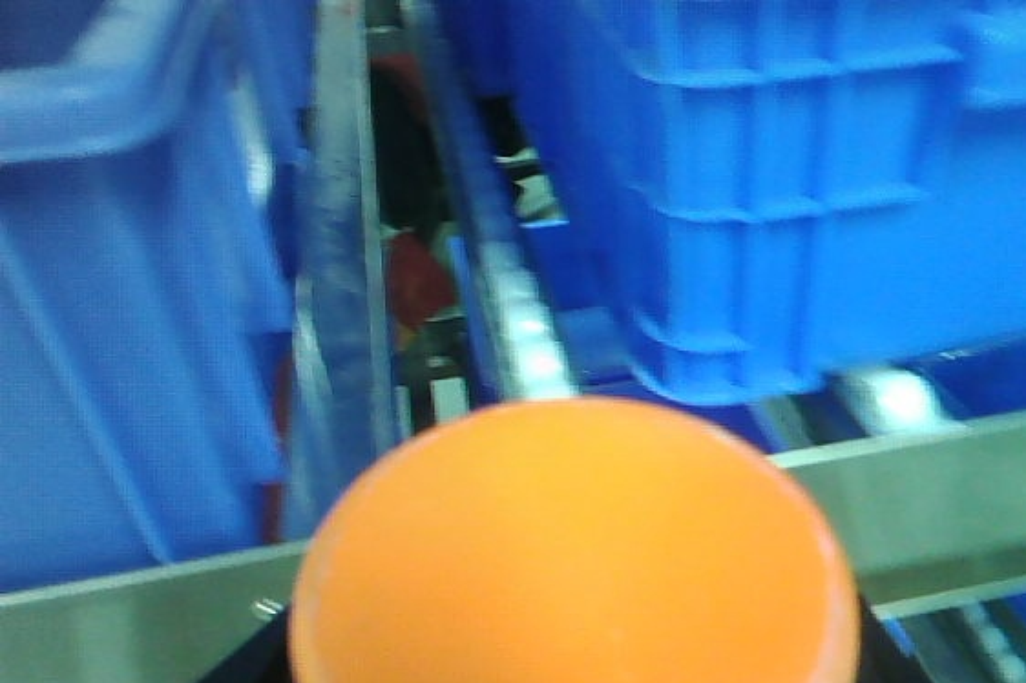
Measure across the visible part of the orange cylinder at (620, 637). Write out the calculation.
True size ≈ 4.9 cm
Opposite edges: (289, 637), (858, 637)
Size in pixels = 858 - 289 = 569 px
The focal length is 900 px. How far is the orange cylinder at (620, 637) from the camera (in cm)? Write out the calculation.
Depth = focal length * true size / size in pixels = 900 * 4.9 / 569 = 7.8 cm
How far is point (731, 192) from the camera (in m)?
0.321
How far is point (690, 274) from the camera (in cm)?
34.0
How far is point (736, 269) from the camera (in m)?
0.340
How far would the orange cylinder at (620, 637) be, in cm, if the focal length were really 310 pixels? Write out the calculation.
Depth = focal length * true size / size in pixels = 310 * 4.9 / 569 = 2.7 cm
